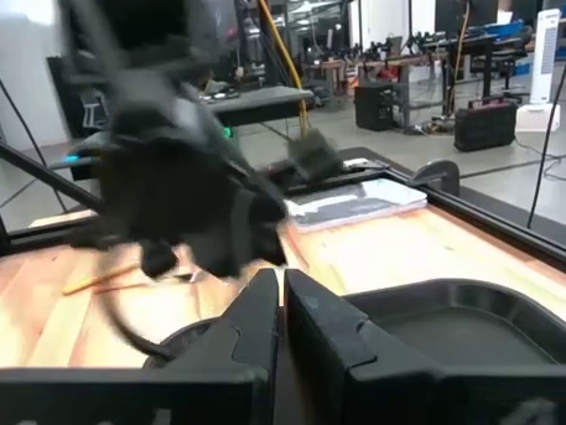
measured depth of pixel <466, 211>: 0.616 metres.
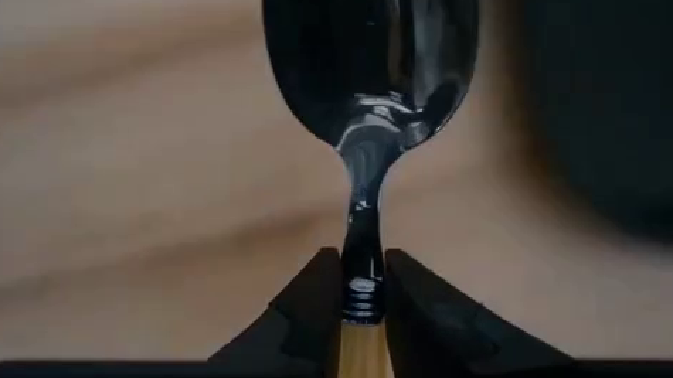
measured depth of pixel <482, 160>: 0.191 metres.
